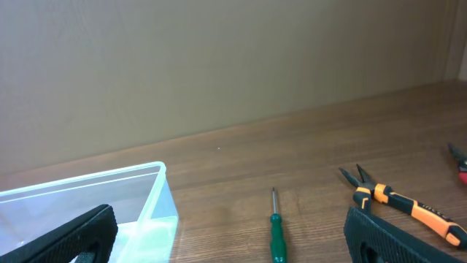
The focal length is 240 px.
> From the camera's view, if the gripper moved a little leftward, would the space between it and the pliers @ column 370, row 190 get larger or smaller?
larger
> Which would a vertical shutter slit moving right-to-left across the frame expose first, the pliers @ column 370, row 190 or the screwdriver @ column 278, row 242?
the pliers
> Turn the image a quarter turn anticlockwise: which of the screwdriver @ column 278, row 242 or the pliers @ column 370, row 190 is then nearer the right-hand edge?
the screwdriver
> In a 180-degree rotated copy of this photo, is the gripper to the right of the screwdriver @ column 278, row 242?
yes
